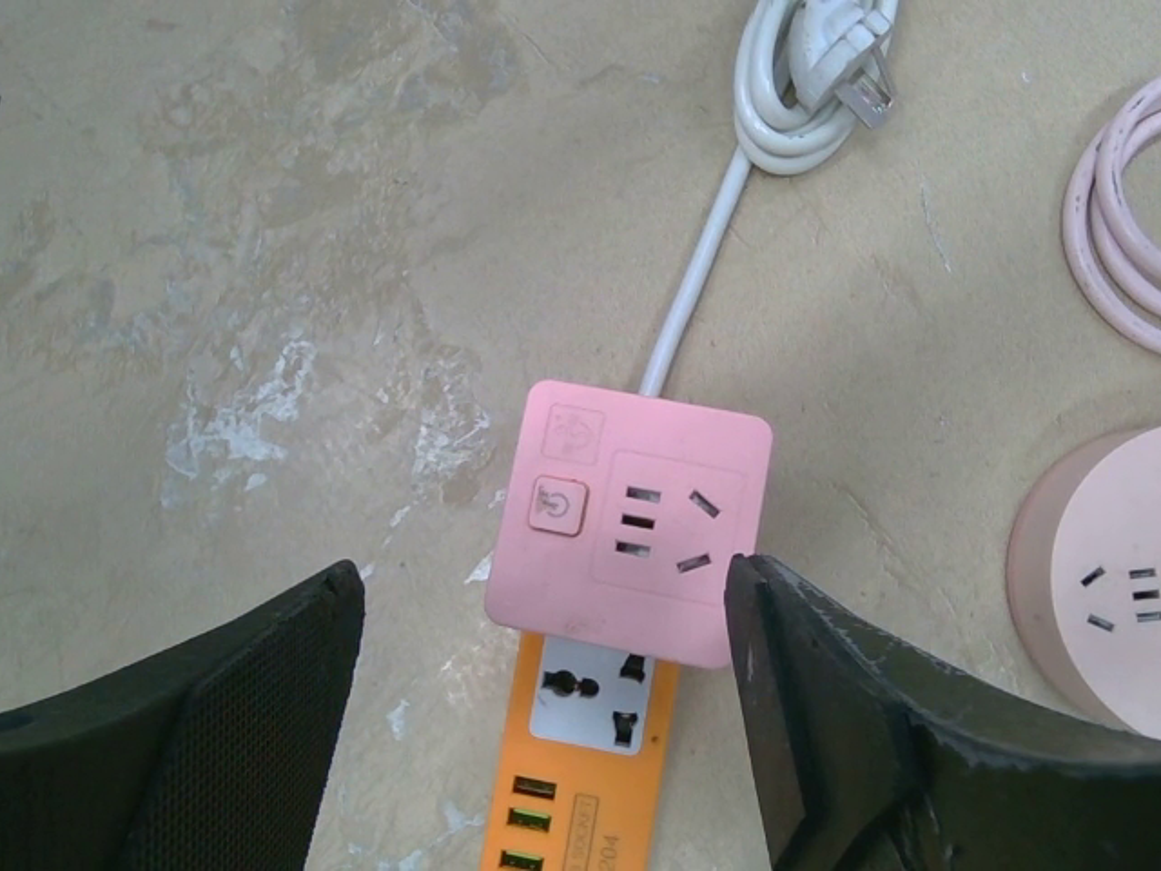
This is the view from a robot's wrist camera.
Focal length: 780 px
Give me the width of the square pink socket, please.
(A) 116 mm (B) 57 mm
B
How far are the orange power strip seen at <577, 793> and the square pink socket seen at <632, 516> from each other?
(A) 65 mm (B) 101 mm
B
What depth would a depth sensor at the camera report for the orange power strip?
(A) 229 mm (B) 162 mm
A
